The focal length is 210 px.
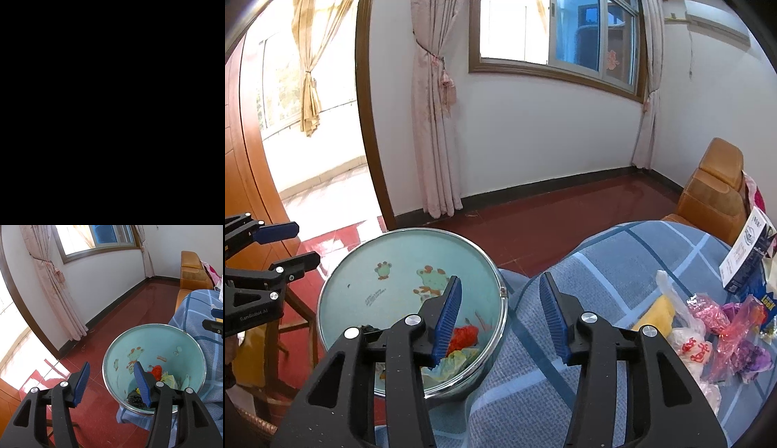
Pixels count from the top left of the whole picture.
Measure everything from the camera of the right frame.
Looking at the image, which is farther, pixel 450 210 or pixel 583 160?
pixel 583 160

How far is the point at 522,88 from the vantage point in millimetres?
1066

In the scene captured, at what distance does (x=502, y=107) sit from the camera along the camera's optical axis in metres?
1.089

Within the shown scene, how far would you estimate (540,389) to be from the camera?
120 mm

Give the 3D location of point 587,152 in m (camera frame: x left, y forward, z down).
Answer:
(-0.752, 1.610, -0.620)

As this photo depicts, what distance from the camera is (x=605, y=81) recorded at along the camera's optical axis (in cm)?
132.7

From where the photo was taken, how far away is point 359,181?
1884 millimetres

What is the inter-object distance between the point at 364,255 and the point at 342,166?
2.731 m

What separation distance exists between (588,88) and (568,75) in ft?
0.763

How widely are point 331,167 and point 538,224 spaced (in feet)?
8.580

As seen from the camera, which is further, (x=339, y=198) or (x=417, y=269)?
(x=339, y=198)

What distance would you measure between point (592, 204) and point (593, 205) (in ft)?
0.042

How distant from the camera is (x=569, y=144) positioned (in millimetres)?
1482

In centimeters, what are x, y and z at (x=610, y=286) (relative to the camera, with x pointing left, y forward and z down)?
(-12.1, 19.8, 6.5)

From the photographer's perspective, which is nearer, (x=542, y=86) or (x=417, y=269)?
(x=417, y=269)

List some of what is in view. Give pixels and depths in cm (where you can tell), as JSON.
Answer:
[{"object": "orange sofa", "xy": [715, 197]}, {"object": "blue checked tablecloth", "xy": [604, 276], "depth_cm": 20.8}, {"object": "white bag", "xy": [688, 345]}]

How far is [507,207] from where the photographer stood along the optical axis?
1479mm

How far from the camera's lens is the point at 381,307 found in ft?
0.970
